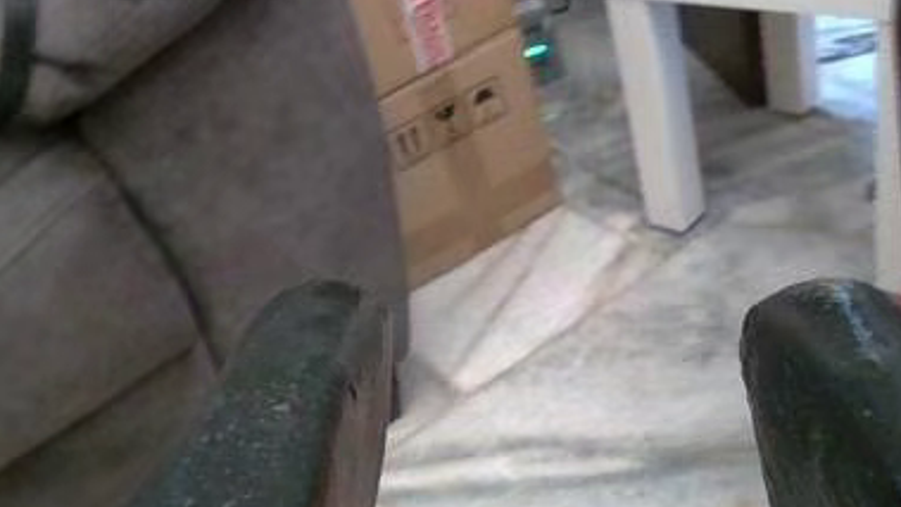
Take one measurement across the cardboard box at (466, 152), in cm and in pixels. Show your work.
Real span ≈ 21.9 cm
Opposite edges: (449, 68), (486, 247)
Span in the image = √((486 - 449)² + (247 - 68)²) = 183 px
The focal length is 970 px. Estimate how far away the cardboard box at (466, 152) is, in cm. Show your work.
Distance = focal length · real span / span in the image = 970 · 21.9 / 183 = 116.1 cm
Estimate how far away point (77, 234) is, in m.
0.667
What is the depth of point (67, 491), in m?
0.761
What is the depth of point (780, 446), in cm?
9.6
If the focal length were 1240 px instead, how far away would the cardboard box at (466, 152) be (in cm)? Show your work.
Distance = focal length · real span / span in the image = 1240 · 21.9 / 183 = 148.4 cm
